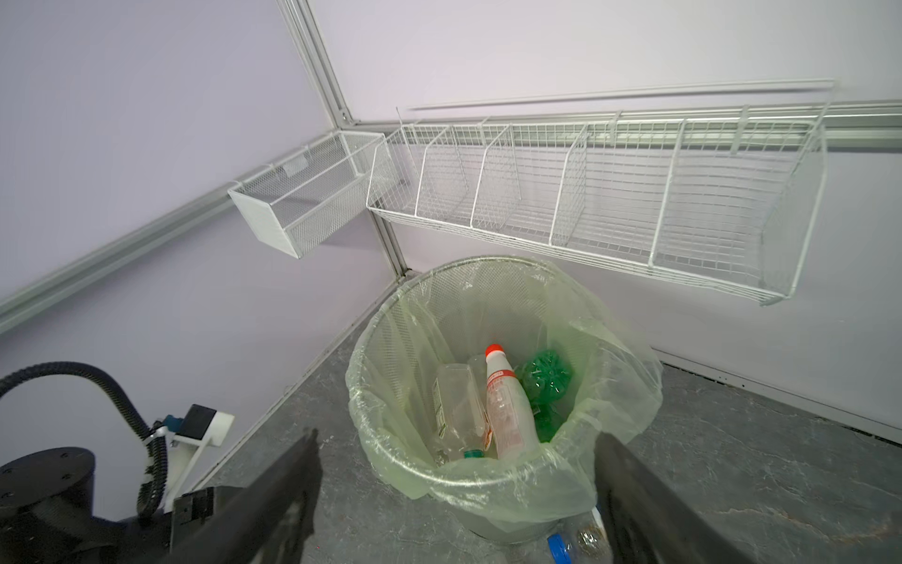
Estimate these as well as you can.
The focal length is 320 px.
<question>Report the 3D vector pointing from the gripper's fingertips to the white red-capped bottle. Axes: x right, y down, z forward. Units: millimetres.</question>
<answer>61, 97, 263</answer>
